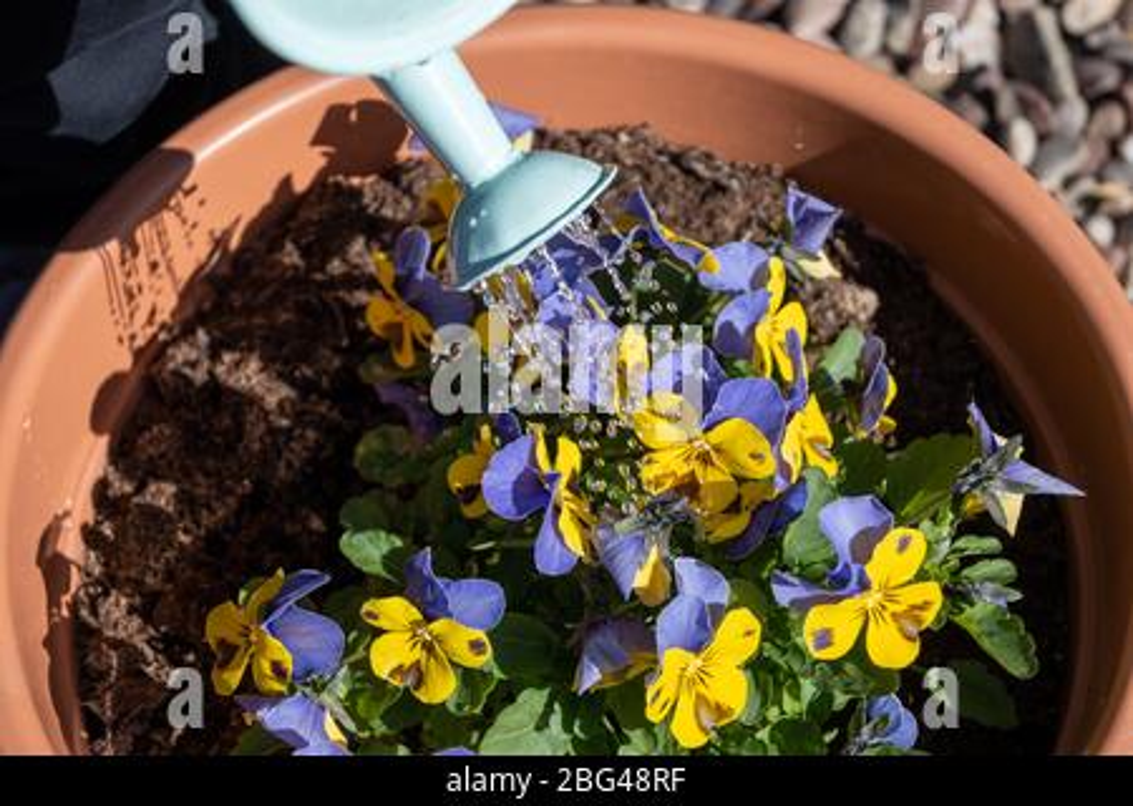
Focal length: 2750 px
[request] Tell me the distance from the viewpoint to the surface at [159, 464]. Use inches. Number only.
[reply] 34.8
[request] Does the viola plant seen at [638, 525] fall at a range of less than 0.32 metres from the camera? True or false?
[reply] false
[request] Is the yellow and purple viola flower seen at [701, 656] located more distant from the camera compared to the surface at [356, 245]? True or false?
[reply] false
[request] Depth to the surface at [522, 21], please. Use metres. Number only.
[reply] 0.892
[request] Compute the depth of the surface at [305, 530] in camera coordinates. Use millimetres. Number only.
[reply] 878
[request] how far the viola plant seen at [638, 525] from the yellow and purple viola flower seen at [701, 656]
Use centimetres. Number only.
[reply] 3.9
